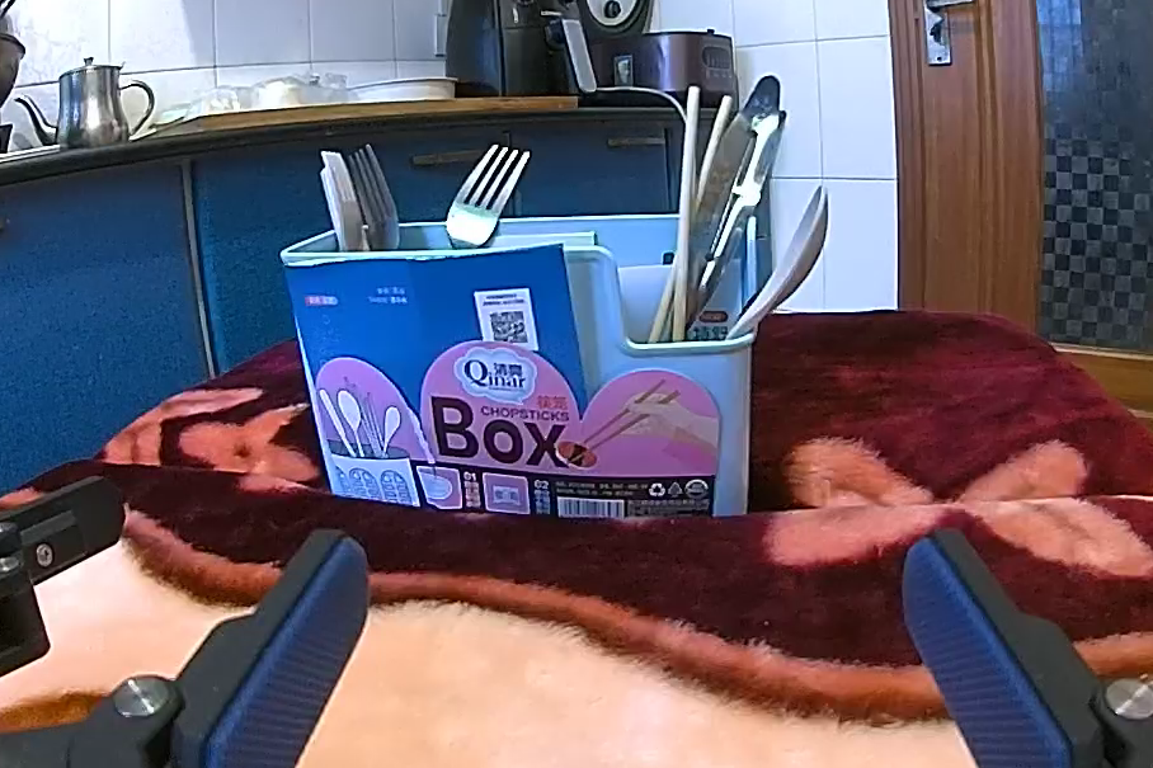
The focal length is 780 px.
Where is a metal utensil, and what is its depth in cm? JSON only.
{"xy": [809, 235], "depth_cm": 27.5}
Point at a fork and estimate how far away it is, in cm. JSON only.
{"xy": [478, 207], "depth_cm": 33.8}
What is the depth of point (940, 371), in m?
0.43
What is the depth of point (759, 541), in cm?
26.6
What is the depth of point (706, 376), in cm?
28.0
